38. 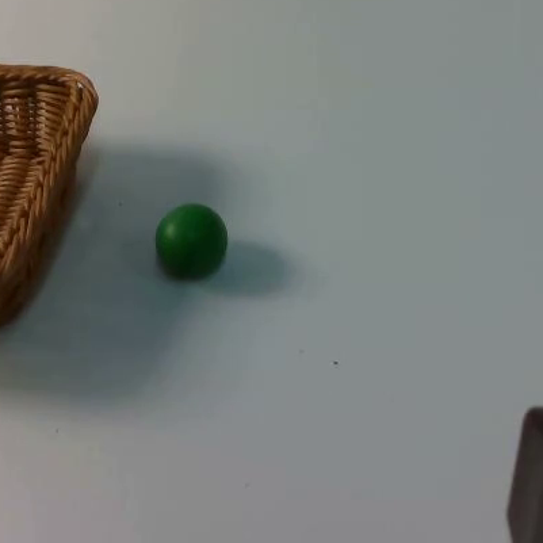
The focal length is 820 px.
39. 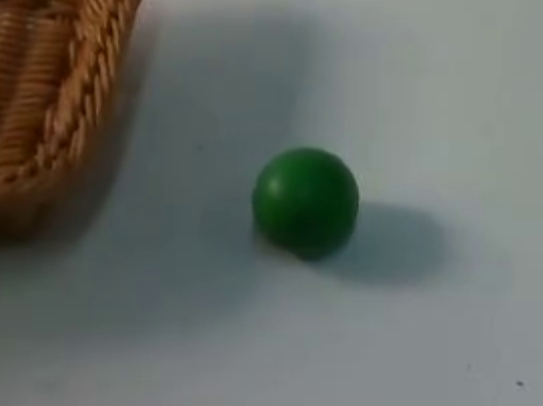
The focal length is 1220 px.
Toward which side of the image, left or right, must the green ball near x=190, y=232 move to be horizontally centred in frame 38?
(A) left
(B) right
B

